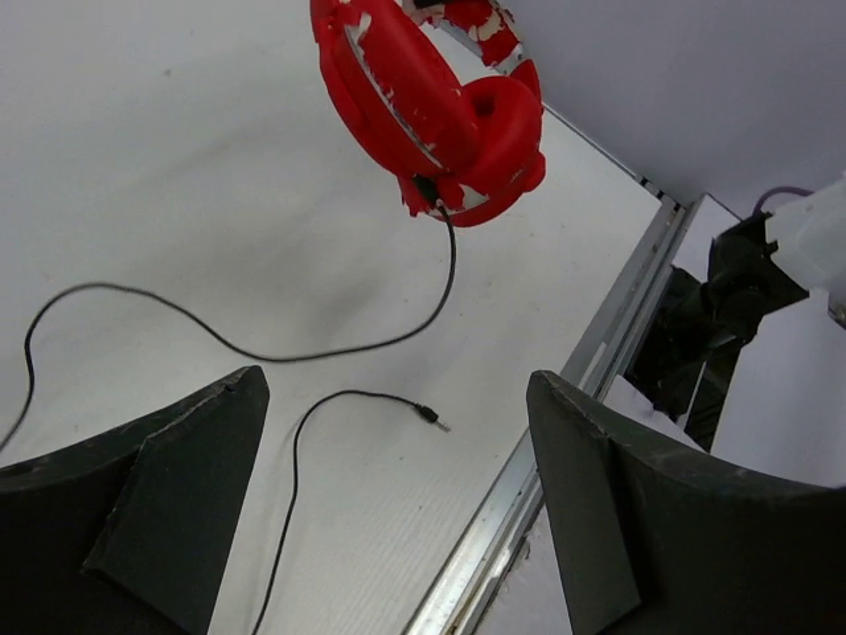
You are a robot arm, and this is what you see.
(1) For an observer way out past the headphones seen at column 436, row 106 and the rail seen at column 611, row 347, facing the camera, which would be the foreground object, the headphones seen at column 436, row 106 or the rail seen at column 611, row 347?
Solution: the rail
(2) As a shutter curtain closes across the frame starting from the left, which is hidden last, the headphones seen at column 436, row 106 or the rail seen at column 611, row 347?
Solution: the rail
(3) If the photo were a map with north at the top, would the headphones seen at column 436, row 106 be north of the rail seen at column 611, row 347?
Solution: yes
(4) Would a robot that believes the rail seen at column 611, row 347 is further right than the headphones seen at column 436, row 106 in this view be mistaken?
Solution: no
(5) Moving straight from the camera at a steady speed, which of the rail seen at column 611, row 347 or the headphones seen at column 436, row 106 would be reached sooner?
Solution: the headphones
